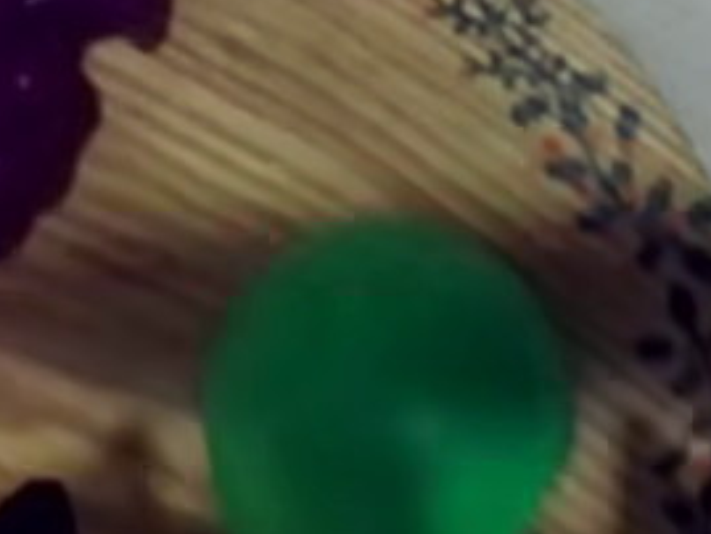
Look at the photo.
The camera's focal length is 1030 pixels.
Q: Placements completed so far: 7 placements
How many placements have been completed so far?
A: According to the record provided, 7 placements have been completed.
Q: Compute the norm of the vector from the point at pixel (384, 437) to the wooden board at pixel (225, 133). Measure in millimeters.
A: They're about 90 millimetres apart.
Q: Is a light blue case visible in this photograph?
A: No, it is not.
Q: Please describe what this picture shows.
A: The picture shows a rounded, translucent-looking green object above a wood-grained surface decorated with a dark leafy pattern, with a dark purple object at the upper left.
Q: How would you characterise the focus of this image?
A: The image is noticeably blurry and lacks fine detail.
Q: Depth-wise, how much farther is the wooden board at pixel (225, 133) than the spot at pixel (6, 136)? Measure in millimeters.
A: Depth difference is 33 millimetres.
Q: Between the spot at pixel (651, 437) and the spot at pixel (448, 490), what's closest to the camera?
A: The spot at pixel (448, 490) is in front.
